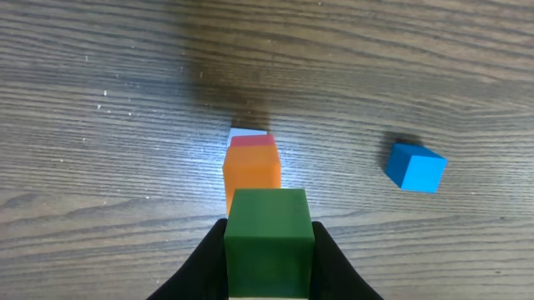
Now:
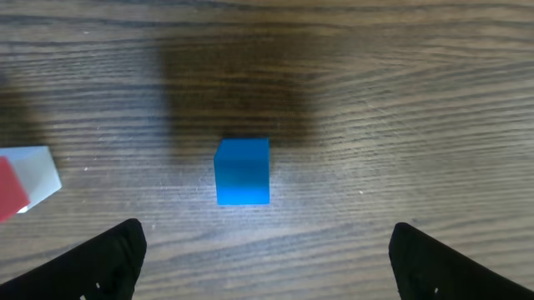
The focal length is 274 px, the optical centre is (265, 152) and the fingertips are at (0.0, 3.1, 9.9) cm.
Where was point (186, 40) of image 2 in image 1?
[396, 70]
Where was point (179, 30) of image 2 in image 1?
[394, 63]
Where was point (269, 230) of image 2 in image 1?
[401, 214]
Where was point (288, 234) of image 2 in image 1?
[413, 219]
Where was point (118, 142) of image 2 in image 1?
[320, 135]
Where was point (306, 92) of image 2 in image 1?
[461, 118]
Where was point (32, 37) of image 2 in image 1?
[291, 52]
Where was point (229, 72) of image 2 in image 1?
[416, 97]
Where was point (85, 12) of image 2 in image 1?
[335, 42]
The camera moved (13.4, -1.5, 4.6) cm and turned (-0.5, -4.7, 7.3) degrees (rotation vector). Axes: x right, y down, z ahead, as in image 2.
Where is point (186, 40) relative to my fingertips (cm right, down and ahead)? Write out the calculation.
Same point in image 1: (396, 70)
Lens distortion: small
Without the rotation = (396, 70) rotated by (0.5, 4.7, -7.3) degrees = (413, 46)
Shift in x = 413 - 186 = 227 px
Pixels from centre = 413 - 265 = 148 px
Depth = (focal length × move right - pixels from centre × move ahead) / shift = (274 × 13.4 - 148 × 4.6) / 227 = (3671.6 - 680.8) / 227 = 2990.8 / 227 = 13.2 cm
Right of the camera = (x - centre x) × depth / focal length = (186 - 265) × 13.2 / 274 = -3.8 cm
Down from the camera = (y - centre y) × depth / focal length = (40 - 152) × 13.2 / 274 = -5.4 cm
Offset = (right, down, depth) - fingertips = (-3.8, -5.4, 13.2) - (0.0, 3.1, 9.9) = (-3.8, -8.5, 3.3) cm
If I closed now, would that point be between the fingertips? no
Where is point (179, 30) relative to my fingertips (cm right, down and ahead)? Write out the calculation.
Same point in image 1: (394, 63)
Lens distortion: small
Without the rotation = (394, 63) rotated by (0.5, 4.7, -7.3) degrees = (410, 39)
Shift in x = 410 - 179 = 231 px
Pixels from centre = 410 - 265 = 145 px
Depth = (focal length × move right - pixels from centre × move ahead) / shift = (274 × 13.4 - 145 × 4.6) / 231 = (3671.6 - 667) / 231 = 3004.6 / 231 = 13.0 cm
Right of the camera = (x - centre x) × depth / focal length = (179 - 265) × 13.0 / 274 = -4.1 cm
Down from the camera = (y - centre y) × depth / focal length = (30 - 152) × 13.0 / 274 = -5.8 cm
Offset = (right, down, depth) - fingertips = (-4.1, -5.8, 13.0) - (0.0, 3.1, 9.9) = (-4.1, -8.9, 3.1) cm
If I closed now, would that point be between the fingertips? no
